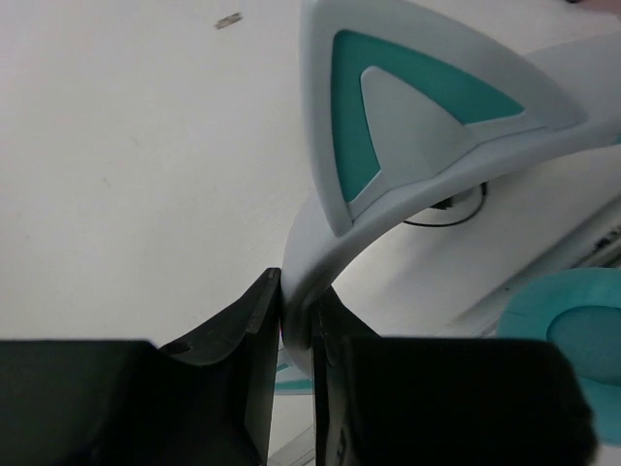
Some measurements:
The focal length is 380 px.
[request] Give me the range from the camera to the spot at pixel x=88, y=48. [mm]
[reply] 463 mm.
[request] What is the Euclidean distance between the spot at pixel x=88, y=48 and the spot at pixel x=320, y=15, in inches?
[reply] 20.2 in.
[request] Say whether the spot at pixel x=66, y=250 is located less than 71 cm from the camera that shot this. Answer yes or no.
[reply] Yes.
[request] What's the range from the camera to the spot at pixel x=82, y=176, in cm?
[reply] 47.2 cm.
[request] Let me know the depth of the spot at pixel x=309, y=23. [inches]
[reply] 2.9 in.
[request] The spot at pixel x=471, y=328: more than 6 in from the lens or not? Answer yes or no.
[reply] Yes.
